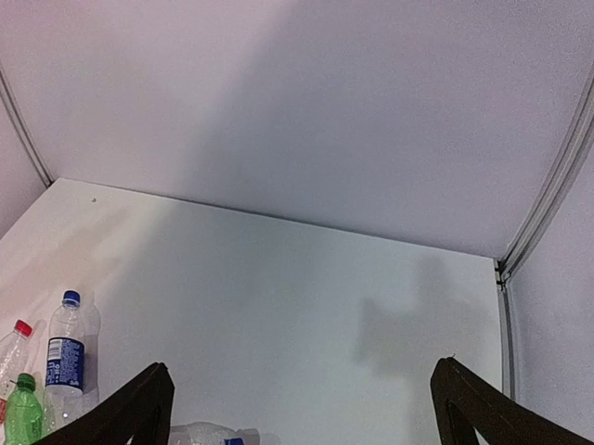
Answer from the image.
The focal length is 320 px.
With the gripper as reference, the blue label at column 65, row 351 sits to the left.
In the pointing direction, the distance still to close between the jaws and the blue label at column 65, row 351 is 17.0 cm.
